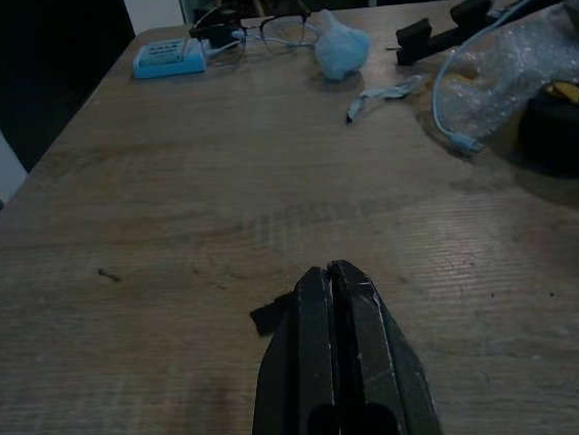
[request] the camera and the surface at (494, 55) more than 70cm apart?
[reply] no
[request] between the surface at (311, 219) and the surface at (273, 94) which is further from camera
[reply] surface at (273, 94)
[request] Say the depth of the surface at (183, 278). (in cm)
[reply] 25.6
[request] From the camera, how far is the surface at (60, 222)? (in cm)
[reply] 31.1
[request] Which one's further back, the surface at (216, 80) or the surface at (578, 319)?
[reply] surface at (216, 80)
